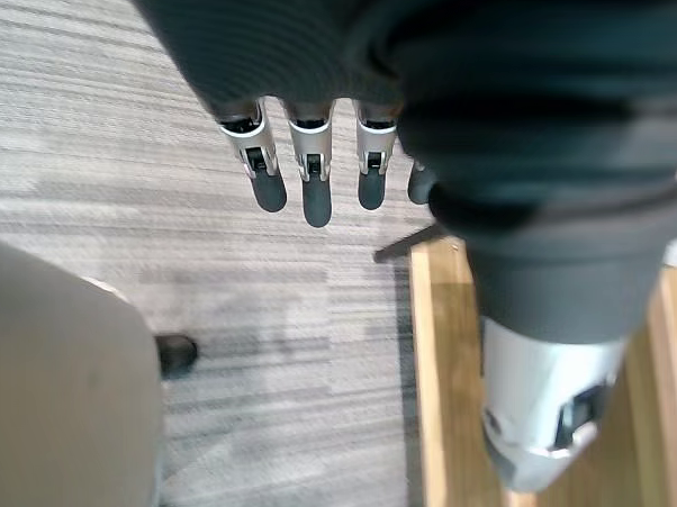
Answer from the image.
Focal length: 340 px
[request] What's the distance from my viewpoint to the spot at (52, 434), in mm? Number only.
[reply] 131
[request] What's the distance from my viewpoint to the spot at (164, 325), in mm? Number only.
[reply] 505
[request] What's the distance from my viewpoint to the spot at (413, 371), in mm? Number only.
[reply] 631
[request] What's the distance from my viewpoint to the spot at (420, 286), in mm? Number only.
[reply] 555
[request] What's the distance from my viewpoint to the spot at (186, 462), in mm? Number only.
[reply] 485
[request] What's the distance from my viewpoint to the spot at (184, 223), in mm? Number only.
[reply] 539
